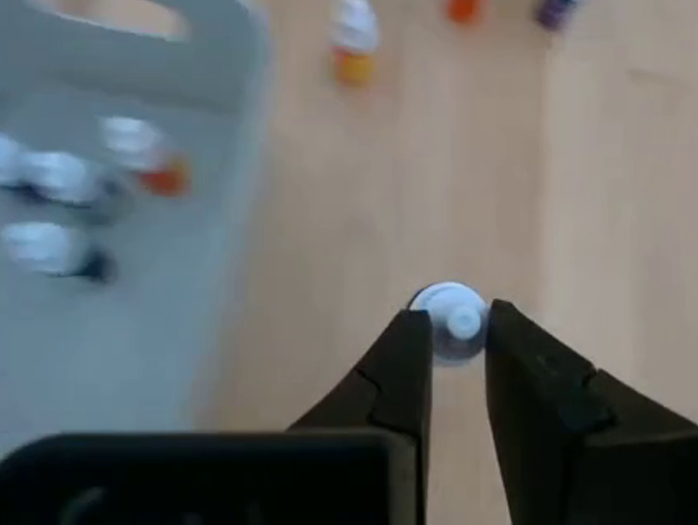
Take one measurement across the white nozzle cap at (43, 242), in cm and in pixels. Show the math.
Actual size ≈ 1.7 cm
Opposite edges: (39, 270), (46, 223)
Size in the image = sqrt((46 - 39)^2 + (270 - 223)^2) = 48 px
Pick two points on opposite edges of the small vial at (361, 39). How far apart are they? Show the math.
Actual size ≈ 2.0 cm
Opposite edges: (333, 39), (377, 39)
Size in the image = 377 - 333 = 44 px
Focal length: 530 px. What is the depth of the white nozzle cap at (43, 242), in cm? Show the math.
Distance = focal length * actual size / size in the image = 530 * 1.7 / 48 = 18.8 cm
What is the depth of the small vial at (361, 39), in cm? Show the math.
Distance = focal length * actual size / size in the image = 530 * 2.0 / 44 = 24.1 cm
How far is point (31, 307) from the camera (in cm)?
21.1
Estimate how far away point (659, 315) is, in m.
0.245
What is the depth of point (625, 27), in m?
0.295
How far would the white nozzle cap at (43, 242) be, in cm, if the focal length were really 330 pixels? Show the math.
Distance = focal length * actual size / size in the image = 330 * 1.7 / 48 = 11.7 cm
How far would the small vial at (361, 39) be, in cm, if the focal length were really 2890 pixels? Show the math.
Distance = focal length * actual size / size in the image = 2890 * 2.0 / 44 = 131.4 cm
